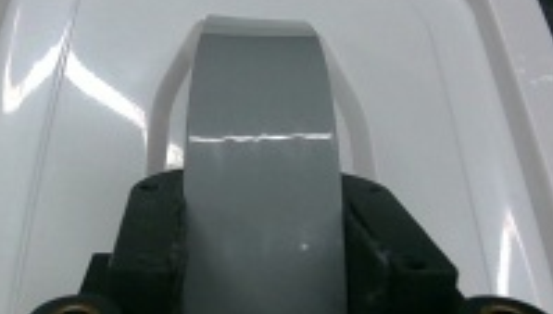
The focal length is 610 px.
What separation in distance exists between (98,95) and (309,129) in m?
0.106

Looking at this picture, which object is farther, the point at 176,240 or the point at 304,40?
the point at 304,40

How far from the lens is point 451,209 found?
19.3 cm

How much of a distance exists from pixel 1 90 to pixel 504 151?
0.534ft

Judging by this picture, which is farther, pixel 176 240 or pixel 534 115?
pixel 534 115

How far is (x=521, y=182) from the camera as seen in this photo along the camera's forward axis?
0.202 meters

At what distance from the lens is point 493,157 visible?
0.206 m

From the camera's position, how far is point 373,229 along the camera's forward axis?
8.8 cm

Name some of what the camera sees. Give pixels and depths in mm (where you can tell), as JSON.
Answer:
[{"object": "lid", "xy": [31, 126]}, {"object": "grey taped handle", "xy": [262, 193], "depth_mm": 94}]

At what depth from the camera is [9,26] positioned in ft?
0.637

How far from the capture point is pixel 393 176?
19.5cm

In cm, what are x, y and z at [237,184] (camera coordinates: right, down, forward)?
(-0.6, 0.4, 9.4)

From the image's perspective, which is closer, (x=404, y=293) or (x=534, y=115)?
(x=404, y=293)

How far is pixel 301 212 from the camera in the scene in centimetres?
9.3

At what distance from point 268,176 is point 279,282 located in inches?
0.65

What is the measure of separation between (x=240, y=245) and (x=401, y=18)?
16.3 cm

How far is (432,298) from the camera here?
0.256 feet

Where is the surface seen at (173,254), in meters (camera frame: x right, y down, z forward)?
(-0.013, 0.013, 0.077)
